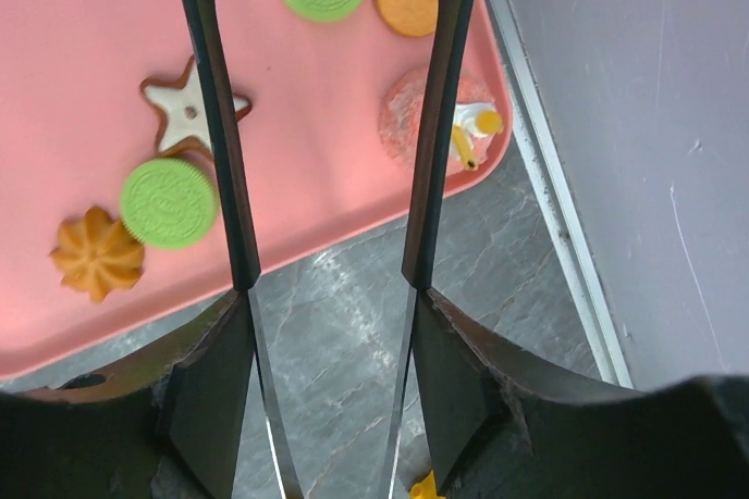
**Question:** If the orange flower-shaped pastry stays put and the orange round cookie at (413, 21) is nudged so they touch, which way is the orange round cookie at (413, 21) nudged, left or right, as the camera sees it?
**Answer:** Left

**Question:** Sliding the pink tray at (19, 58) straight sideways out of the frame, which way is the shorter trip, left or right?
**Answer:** Left

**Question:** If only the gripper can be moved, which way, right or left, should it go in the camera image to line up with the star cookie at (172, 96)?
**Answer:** Left

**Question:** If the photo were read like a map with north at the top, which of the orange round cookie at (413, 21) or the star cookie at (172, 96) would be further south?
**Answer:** The star cookie

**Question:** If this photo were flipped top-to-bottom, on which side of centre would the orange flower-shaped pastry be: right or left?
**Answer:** Left

